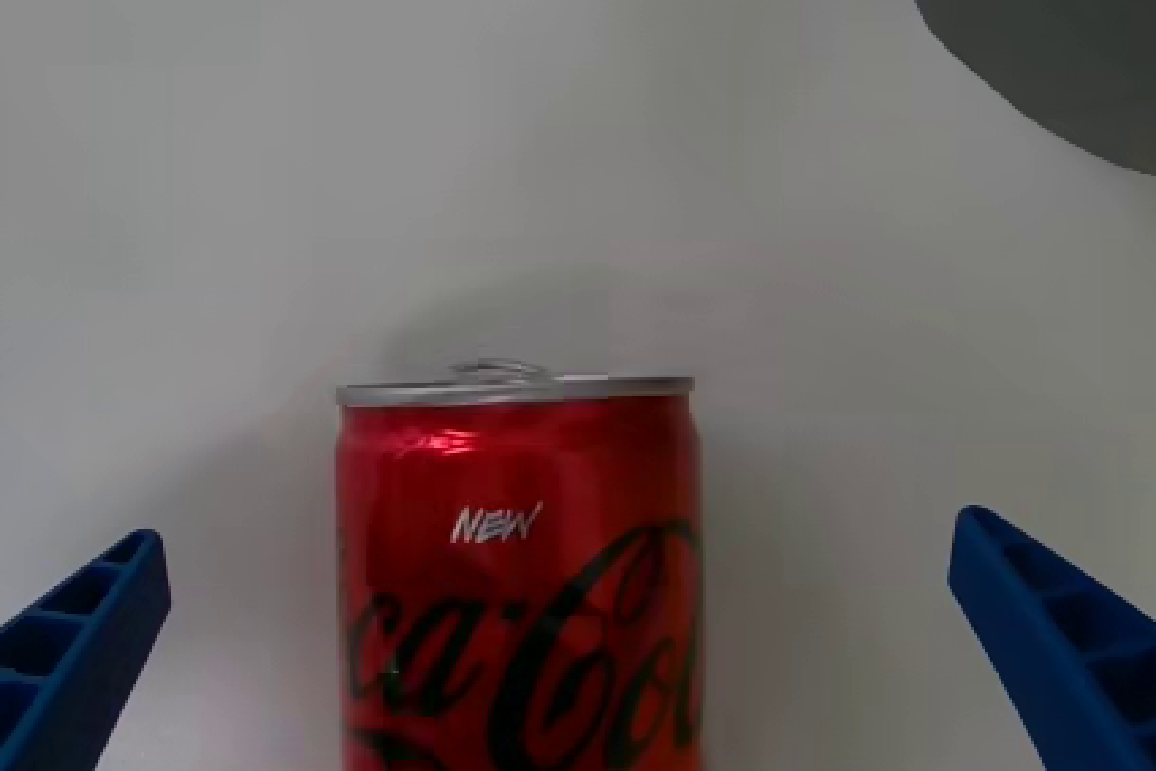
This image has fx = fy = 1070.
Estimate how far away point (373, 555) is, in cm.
13.4
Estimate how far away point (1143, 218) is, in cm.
20.4
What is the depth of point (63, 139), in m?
0.18
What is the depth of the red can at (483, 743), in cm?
13.6
